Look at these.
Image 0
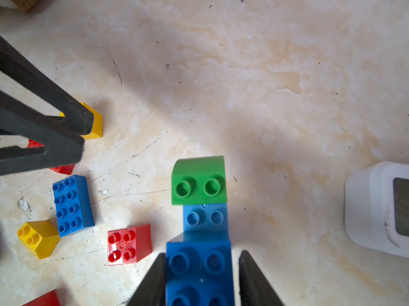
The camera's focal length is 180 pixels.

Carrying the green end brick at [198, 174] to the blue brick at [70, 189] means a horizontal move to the left in the frame.
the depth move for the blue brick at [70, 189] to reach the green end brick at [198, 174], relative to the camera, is closer
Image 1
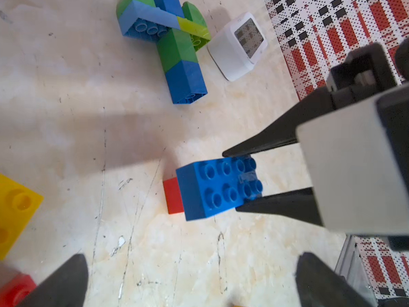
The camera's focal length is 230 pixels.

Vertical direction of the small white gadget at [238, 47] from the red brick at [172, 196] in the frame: up
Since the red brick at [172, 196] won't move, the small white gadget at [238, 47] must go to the left in the image to meet it.
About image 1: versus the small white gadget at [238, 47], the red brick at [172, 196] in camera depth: closer
